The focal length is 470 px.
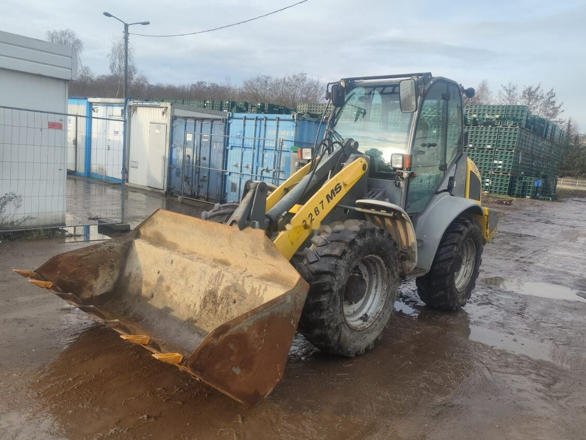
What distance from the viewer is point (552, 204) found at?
22.6 meters

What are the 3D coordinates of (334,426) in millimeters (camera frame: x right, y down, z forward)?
(289, 1445, 3294)

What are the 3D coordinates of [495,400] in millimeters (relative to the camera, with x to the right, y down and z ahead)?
(1672, 1489, 3870)

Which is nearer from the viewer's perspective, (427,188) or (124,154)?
(427,188)

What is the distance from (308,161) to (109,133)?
14.3 meters

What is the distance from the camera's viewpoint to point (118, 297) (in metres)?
4.48

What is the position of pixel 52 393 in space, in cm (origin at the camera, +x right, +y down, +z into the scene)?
(-171, 123, 339)

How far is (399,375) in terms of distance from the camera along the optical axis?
416 cm

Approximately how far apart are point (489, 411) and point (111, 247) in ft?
11.8

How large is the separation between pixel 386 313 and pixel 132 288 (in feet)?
7.93

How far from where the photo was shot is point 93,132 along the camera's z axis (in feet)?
60.2

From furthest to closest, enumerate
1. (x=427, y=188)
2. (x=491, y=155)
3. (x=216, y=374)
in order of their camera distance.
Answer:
(x=491, y=155) > (x=427, y=188) > (x=216, y=374)

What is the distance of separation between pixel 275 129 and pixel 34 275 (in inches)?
375

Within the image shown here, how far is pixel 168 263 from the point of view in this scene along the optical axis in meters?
4.23

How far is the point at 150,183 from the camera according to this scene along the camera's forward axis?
55.8ft

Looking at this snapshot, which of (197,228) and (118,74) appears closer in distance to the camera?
(197,228)

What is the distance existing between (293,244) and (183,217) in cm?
104

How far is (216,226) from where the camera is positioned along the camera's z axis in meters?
3.97

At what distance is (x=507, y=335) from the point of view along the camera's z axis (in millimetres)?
5370

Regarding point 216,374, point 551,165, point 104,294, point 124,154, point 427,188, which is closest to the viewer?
point 216,374

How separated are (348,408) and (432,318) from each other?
8.41 ft

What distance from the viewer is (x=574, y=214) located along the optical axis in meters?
19.2

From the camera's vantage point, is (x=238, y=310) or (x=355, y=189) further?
(x=355, y=189)
